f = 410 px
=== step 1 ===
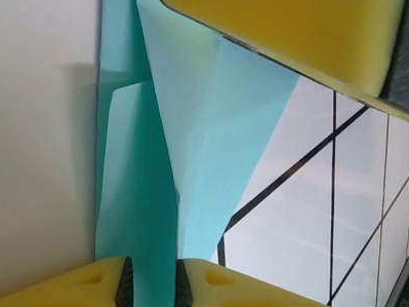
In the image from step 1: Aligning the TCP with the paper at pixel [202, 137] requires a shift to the right.
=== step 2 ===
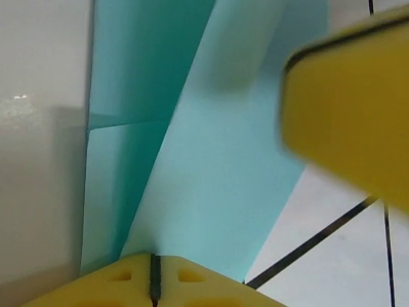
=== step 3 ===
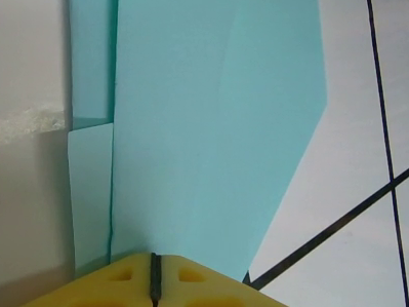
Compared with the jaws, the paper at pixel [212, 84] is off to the right.
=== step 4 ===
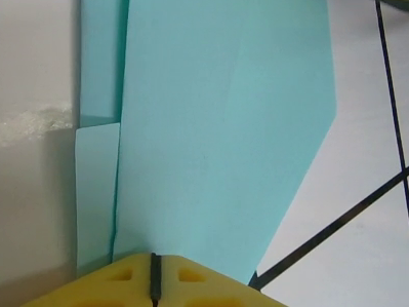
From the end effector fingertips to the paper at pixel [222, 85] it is 2 inches.
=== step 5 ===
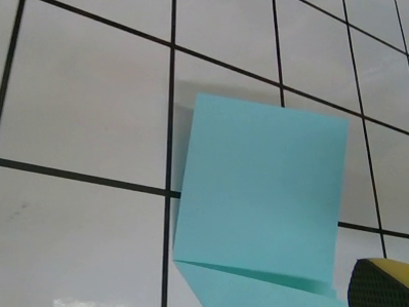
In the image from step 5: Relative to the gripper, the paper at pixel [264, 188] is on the right.
